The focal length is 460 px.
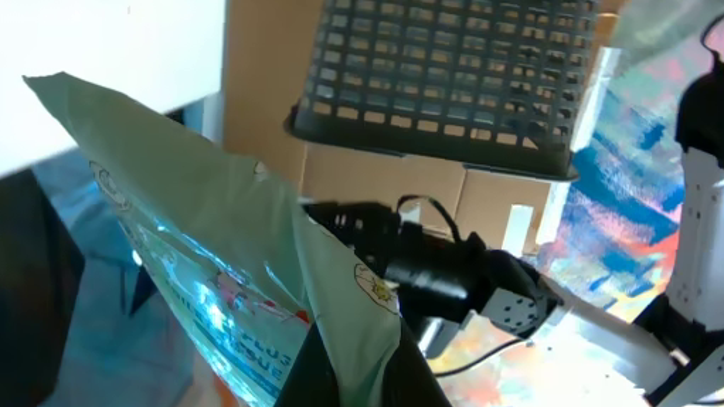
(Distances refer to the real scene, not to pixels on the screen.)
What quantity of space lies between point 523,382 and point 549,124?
0.920m

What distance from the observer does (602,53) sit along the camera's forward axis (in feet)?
3.108

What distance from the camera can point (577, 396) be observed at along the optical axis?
1.278 metres

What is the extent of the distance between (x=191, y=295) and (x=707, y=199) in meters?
0.501

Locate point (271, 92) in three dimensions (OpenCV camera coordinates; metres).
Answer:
(-0.209, -0.254, 1.044)

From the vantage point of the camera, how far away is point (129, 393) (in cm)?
137.5

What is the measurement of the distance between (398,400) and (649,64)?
110.4cm

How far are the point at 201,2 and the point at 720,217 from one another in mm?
889

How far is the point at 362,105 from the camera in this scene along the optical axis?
60.3 cm

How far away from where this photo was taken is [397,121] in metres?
0.610

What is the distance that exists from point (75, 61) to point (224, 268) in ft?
2.128

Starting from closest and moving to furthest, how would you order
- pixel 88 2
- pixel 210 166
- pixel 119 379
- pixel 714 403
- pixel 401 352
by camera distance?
pixel 401 352 → pixel 210 166 → pixel 714 403 → pixel 88 2 → pixel 119 379

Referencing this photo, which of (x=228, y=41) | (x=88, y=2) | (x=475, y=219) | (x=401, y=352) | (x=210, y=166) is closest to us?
(x=401, y=352)

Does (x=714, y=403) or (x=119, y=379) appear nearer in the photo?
(x=714, y=403)

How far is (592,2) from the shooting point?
572 millimetres

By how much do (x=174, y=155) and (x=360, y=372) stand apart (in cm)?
6.3

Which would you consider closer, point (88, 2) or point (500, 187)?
point (88, 2)

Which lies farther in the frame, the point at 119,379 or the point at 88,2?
the point at 119,379

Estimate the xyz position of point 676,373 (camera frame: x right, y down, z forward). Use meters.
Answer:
(0.335, 0.181, 0.502)

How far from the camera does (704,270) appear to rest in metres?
0.463

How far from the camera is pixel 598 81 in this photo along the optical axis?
970mm

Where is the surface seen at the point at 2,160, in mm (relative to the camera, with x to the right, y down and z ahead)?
(-428, -50, 529)

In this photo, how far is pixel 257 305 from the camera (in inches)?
3.80
